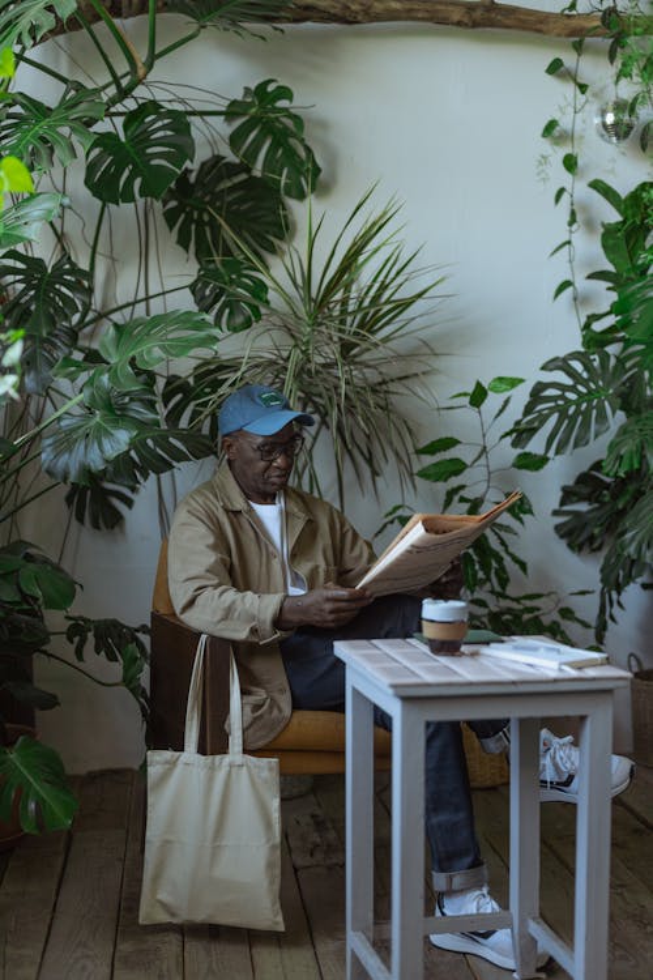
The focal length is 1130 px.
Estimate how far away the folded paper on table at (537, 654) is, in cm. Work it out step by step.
Endpoints: (490, 643), (605, 664)
True span ≈ 20.3 cm
Span in the image = √((605 - 490)² + (664 - 643)²) = 117 px
Distance from the camera = focal length × true span / span in the image = 1130 × 20.3 / 117 = 196.1 cm
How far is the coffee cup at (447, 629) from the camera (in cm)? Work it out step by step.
Endpoints: (444, 599), (444, 654)
True span ≈ 9.5 cm
Span in the image = 654 - 599 = 55 px
Distance from the camera = focal length × true span / span in the image = 1130 × 9.5 / 55 = 195.2 cm
